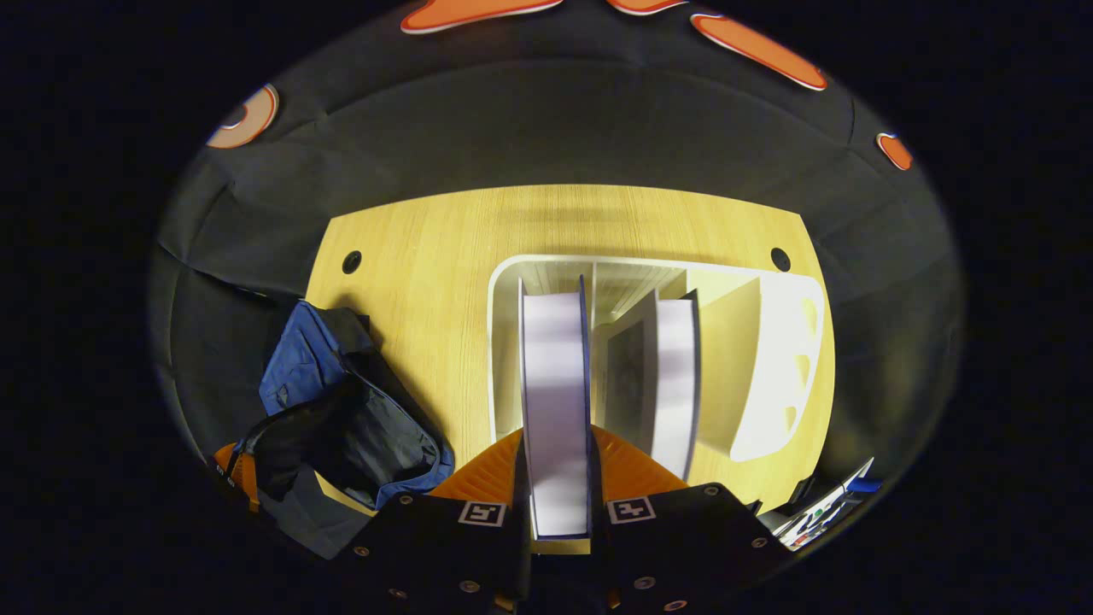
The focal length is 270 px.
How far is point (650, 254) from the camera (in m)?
0.400
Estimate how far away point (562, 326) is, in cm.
15.3
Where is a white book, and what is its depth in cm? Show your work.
Pixel: (552, 317)
Edges: (522, 410), (588, 407)
Size in the image = sqrt((588 - 522)^2 + (410 - 407)^2) = 66 px
Real size: about 3.5 cm
Depth = focal length * real size / size in the image = 270 * 3.5 / 66 = 14.3 cm
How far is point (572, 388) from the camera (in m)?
0.140
